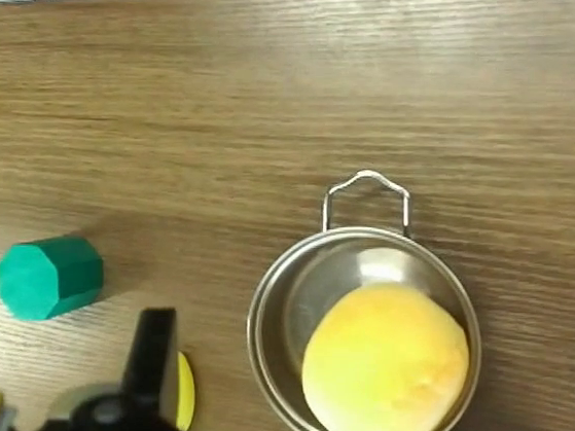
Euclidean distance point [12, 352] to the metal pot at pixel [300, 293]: 0.188 m
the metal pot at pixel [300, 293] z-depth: 0.372 m
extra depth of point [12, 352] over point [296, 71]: 0.064 m
